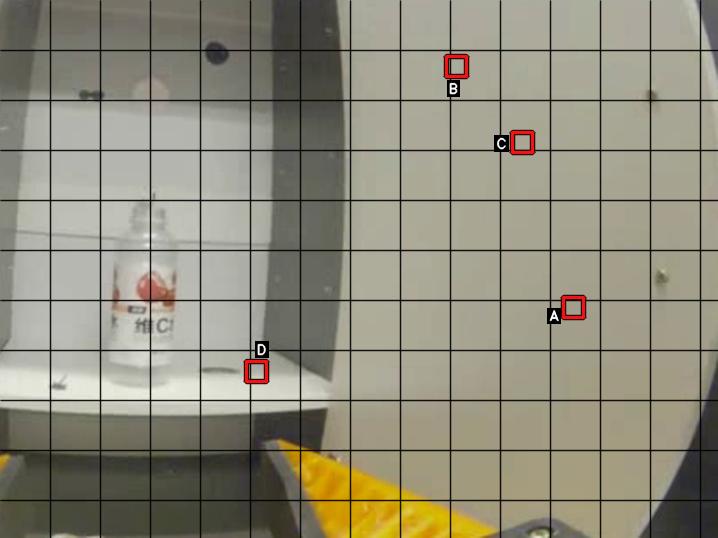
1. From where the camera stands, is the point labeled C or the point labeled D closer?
The point labeled C.
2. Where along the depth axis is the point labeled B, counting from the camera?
39.6 cm.
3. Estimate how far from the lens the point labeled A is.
31.2 cm.
